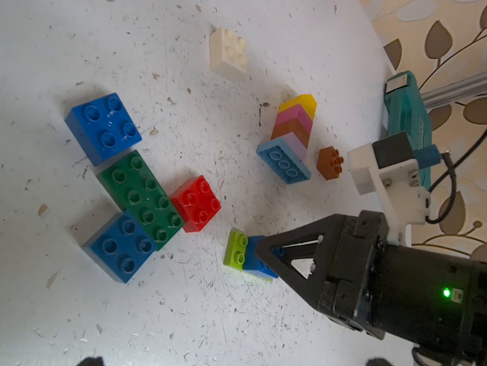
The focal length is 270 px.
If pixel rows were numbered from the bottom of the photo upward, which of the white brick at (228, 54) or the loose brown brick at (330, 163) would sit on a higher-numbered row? the white brick
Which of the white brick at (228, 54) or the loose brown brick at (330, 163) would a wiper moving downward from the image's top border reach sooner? the white brick
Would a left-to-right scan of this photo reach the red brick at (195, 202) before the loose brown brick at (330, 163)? yes
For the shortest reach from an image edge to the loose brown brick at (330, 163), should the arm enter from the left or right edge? right
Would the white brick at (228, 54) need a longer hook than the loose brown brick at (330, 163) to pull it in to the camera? no
